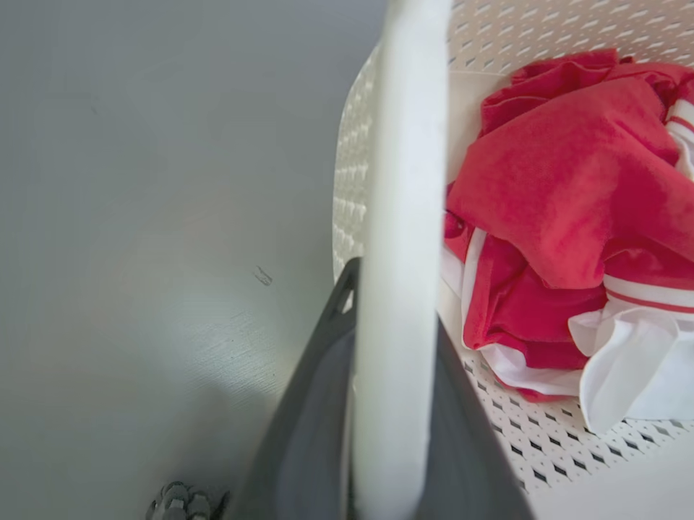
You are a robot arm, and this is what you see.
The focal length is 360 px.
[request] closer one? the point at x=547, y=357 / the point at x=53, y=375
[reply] The point at x=547, y=357.
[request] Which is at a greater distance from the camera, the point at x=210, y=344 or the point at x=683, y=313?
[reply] The point at x=210, y=344.
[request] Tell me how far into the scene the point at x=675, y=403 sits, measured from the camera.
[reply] 16.6 cm.
